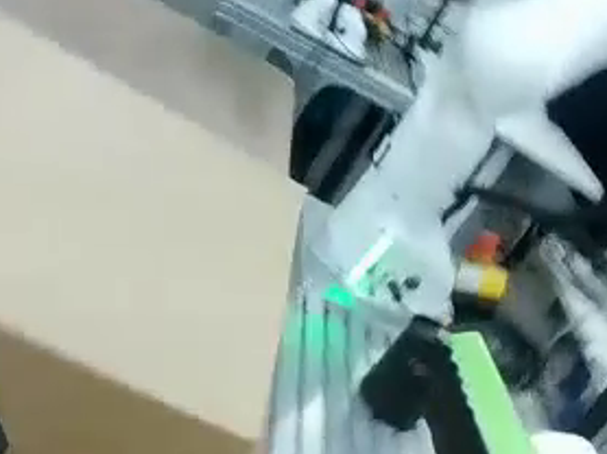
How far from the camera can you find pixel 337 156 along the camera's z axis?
2.194 metres

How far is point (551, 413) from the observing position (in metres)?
1.031

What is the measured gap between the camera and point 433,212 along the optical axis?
0.972 meters

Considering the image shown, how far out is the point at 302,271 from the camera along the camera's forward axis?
97.1cm

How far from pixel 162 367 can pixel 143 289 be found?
0.047 metres

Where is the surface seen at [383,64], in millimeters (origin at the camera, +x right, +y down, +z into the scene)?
(218, -430, 2085)

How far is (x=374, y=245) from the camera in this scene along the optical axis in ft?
3.190

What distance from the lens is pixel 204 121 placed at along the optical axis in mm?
807

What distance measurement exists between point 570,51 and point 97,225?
2.148 feet

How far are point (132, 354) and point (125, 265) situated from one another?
57mm

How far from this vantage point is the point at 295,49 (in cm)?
197.0

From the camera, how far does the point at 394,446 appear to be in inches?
32.06

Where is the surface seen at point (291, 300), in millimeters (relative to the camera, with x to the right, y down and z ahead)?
(-13, 85, 921)

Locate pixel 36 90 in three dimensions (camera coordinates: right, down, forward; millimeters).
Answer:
(-159, -81, 449)

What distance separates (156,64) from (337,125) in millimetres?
1358

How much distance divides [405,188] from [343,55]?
106.4 cm

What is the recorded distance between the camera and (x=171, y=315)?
372 millimetres
